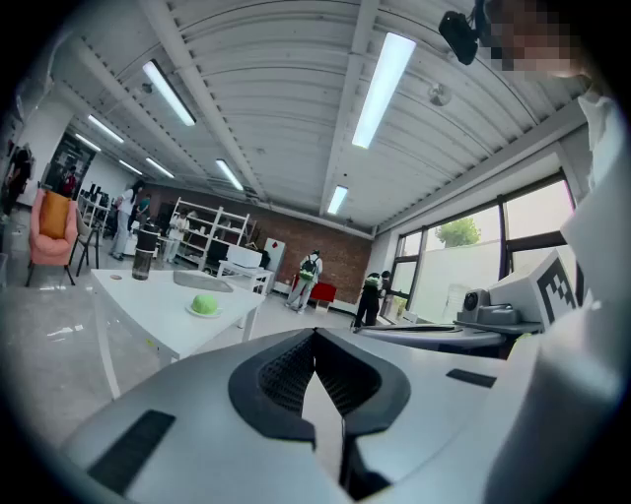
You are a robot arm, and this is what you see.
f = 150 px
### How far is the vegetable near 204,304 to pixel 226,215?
about 4.27 m

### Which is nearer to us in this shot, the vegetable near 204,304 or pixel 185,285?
the vegetable near 204,304

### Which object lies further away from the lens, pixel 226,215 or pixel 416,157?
pixel 226,215

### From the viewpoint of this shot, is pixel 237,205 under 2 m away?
no

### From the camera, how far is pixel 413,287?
about 2.51 m

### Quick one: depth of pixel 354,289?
about 4.39 m

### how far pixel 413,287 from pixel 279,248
about 3.24 m

